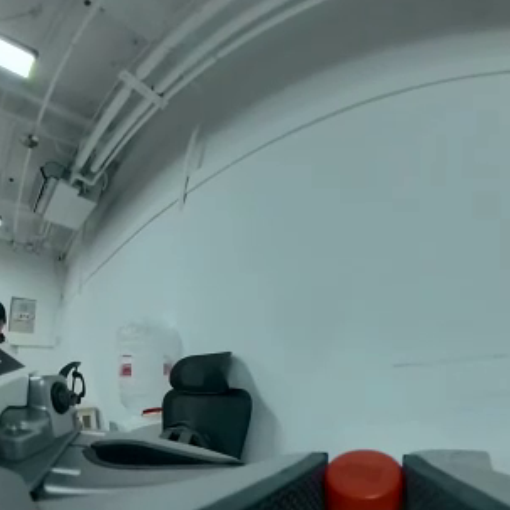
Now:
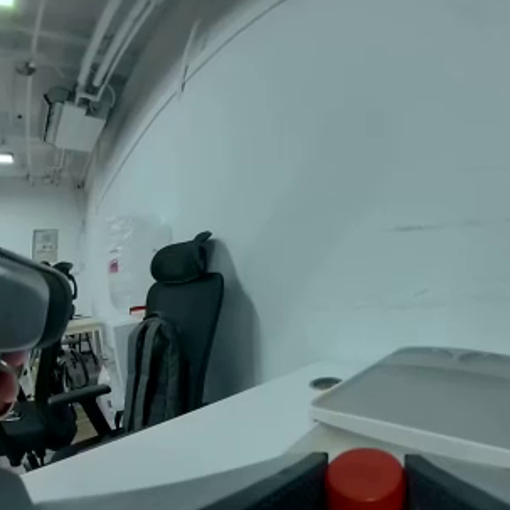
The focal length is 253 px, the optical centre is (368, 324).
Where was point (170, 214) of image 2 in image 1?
[175, 318]
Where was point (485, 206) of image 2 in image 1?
[453, 349]
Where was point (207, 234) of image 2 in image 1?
[228, 354]
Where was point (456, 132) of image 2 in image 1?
[431, 295]
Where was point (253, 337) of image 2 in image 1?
[275, 442]
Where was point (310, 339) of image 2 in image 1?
[330, 443]
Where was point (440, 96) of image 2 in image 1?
[418, 266]
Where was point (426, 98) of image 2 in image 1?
[409, 267]
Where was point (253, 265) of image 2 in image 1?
[274, 383]
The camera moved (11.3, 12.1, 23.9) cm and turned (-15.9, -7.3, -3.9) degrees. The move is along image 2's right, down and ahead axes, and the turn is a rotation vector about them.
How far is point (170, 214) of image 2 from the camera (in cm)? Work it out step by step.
Same point in image 1: (175, 318)
Lens distortion: too large to triangulate
Depth ≈ 97.4 cm
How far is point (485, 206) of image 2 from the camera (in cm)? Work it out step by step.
Same point in image 1: (453, 349)
Lens distortion: too large to triangulate
Depth ≈ 42.6 cm
